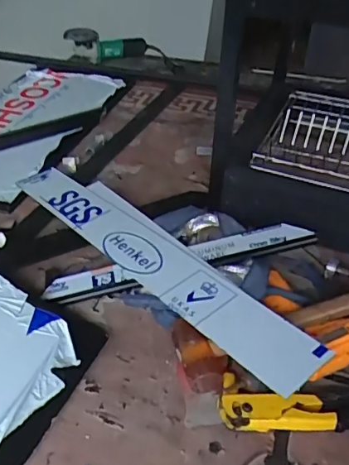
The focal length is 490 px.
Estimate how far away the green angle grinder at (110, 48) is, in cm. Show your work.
Opposite edges: (63, 35), (146, 50)
Actual span ≈ 28.2 cm
Span in pixels = √((146 − 63)² + (50 − 35)²) = 84 px
Depth = focal length × actual span / span in pixels = 490 × 28.2 / 84 = 164.5 cm
